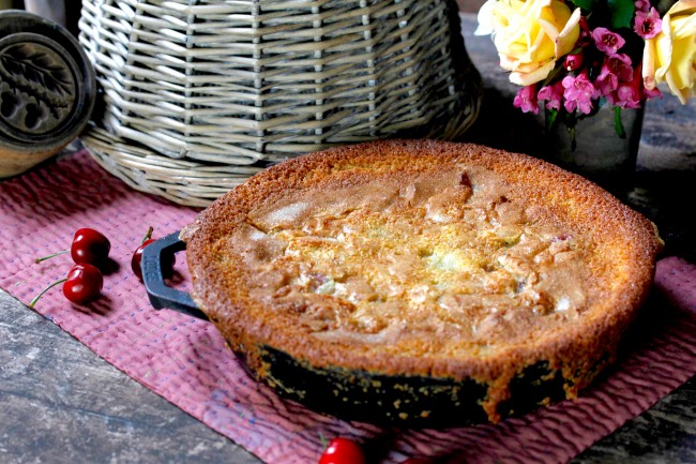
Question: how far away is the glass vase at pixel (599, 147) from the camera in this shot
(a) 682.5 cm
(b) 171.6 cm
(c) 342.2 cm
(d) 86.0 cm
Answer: d

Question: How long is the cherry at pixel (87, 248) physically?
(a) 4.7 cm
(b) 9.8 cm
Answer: a

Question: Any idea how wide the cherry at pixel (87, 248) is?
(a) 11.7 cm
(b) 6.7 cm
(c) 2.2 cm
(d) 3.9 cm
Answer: c

